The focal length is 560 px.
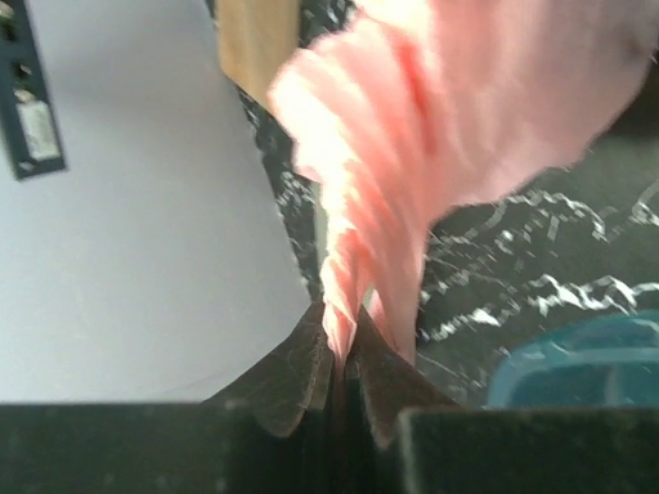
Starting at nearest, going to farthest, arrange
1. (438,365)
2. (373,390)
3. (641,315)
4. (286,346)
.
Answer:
(373,390), (286,346), (641,315), (438,365)

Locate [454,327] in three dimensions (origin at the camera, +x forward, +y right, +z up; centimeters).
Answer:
(50.7, 11.5, -7.4)

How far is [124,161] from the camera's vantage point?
0.74 m

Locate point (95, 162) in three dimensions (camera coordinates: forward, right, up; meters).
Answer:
(0.728, -0.302, 0.109)

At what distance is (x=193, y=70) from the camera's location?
819 mm

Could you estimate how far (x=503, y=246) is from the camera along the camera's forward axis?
42.1 centimetres

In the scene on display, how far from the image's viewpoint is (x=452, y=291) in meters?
0.49

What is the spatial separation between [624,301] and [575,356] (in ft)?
0.30

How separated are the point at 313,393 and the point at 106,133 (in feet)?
2.43

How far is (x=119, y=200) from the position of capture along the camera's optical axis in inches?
28.72

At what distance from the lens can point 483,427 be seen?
3.3 cm

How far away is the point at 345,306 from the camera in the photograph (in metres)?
0.12

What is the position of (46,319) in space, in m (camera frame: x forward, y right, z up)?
(0.662, -0.331, -0.085)

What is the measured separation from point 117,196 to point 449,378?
47.7cm

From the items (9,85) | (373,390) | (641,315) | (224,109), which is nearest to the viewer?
(373,390)

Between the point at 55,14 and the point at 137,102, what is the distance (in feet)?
0.51

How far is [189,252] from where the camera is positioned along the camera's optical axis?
0.75 m

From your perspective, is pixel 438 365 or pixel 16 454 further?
pixel 438 365

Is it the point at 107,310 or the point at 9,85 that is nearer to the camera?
the point at 9,85

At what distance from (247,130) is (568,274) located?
1.859 feet

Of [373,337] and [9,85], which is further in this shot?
[9,85]

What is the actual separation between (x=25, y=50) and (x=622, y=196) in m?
0.45

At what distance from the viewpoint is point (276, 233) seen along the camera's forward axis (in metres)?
0.80
